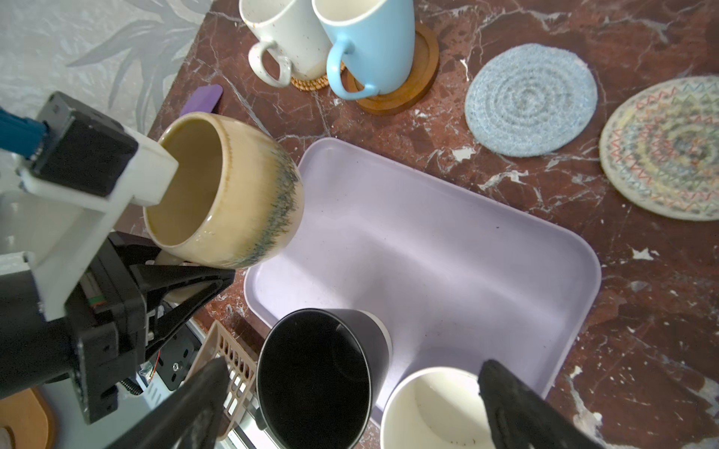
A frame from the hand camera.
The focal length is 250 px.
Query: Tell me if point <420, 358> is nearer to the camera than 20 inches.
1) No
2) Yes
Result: 2)
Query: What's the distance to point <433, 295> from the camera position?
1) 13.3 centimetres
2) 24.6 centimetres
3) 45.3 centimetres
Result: 2)
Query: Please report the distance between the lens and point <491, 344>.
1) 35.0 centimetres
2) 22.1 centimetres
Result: 2)
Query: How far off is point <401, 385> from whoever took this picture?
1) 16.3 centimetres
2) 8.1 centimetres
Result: 1)
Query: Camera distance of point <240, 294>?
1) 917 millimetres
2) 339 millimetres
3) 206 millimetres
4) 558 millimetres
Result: 2)
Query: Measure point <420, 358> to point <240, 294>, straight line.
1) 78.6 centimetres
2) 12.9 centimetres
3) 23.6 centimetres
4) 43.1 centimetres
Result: 3)
